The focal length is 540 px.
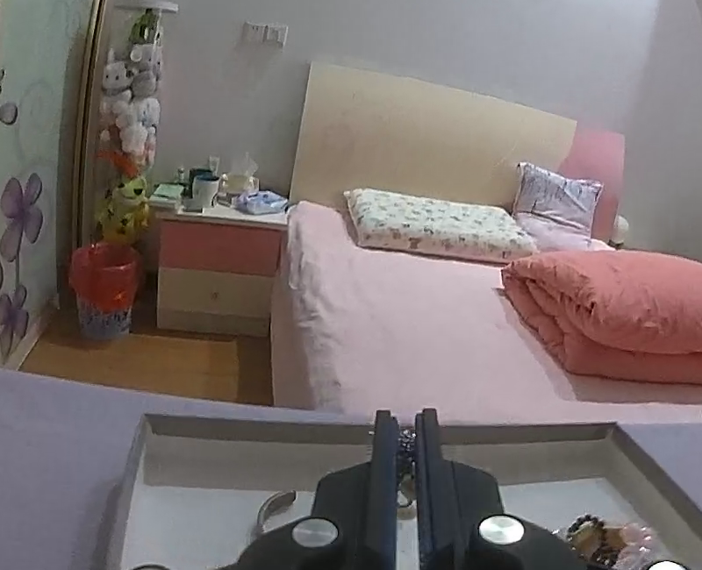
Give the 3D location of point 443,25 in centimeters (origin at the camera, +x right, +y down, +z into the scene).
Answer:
(35.7, -106.1, 200.0)

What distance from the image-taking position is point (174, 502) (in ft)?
0.871

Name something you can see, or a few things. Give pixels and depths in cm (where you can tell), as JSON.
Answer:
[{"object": "small dangling earring", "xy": [405, 452]}, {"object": "nightstand", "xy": [219, 267], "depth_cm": 185.9}, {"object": "red bin", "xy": [105, 289], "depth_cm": 170.0}, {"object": "grey tray", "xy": [127, 495], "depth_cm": 23.3}, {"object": "pink bed", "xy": [408, 320], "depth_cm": 131.1}, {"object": "silver bangle", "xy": [276, 509]}]

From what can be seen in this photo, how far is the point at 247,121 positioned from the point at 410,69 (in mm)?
681

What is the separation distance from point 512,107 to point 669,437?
1958 mm

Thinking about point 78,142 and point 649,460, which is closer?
point 649,460

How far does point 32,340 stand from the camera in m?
1.642

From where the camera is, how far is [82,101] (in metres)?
1.808

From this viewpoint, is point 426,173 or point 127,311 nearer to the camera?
point 127,311

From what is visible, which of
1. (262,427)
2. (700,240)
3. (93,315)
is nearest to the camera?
(262,427)

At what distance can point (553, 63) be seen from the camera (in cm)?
210.7

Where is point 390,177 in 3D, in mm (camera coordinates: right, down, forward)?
(155, -429, 2120)

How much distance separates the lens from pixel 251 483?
290 mm

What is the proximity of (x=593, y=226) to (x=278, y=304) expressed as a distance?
4.841ft

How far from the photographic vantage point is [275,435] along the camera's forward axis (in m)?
0.303

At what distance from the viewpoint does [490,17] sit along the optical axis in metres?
2.008

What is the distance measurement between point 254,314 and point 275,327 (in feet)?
0.925

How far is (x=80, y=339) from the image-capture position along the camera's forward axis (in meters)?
1.742
